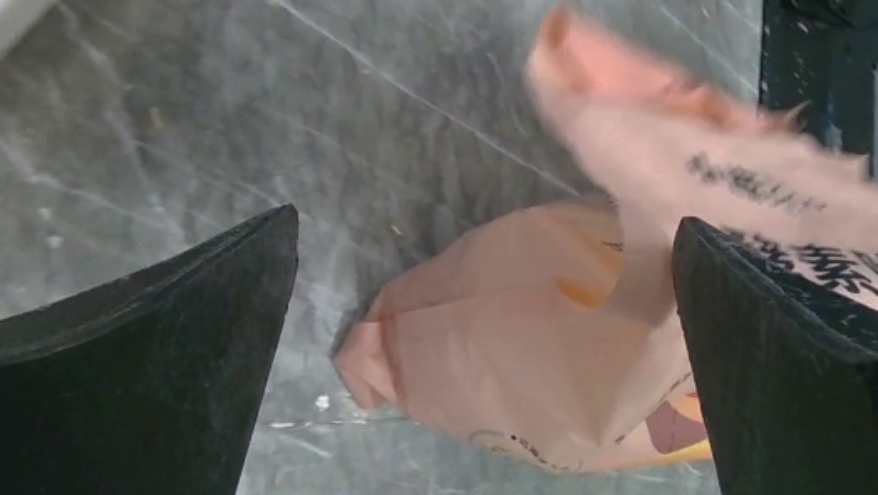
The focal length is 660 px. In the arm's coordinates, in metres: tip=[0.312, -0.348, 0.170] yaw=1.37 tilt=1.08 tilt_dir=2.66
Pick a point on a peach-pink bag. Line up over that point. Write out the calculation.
Peach-pink bag: pixel (533, 341)
Going straight down, the gripper lands at: (333, 230)
Offset right in the picture ≈ 0.045 m
Offset up in the picture ≈ -0.035 m
Picture right, in the arm's axes = (cos(yaw), sin(yaw)) = (cos(1.37), sin(1.37)) = (0.199, 0.980)
Picture up, in the arm's axes = (-sin(yaw), cos(yaw)) = (-0.980, 0.199)
Move = offset right × picture right + offset up × picture up = 0.045 × (0.199, 0.980) + (-0.035) × (-0.980, 0.199) = (0.043, 0.037) m
Goal = tip + move = (0.312, -0.348) + (0.043, 0.037) = (0.355, -0.311) m
Length of the move = √(0.043² + 0.037²) = 0.057 m
Lined up before the move (within 0.02 m)? 0.057 ≥ 0.02, so no
